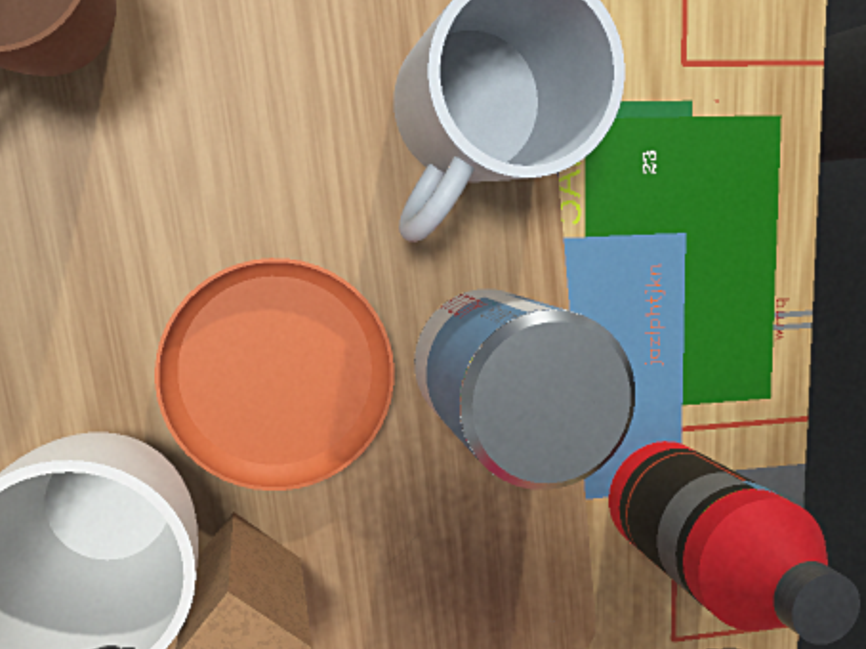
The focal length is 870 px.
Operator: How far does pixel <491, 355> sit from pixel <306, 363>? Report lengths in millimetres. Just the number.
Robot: 126
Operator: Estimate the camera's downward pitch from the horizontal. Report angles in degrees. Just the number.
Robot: 77
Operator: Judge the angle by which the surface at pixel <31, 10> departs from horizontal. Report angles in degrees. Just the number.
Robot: 0
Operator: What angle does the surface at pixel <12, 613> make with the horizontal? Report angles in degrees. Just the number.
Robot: 86
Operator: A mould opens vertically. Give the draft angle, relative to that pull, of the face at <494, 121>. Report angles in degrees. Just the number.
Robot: 90
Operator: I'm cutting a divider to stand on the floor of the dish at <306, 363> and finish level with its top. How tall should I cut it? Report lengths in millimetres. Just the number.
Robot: 13
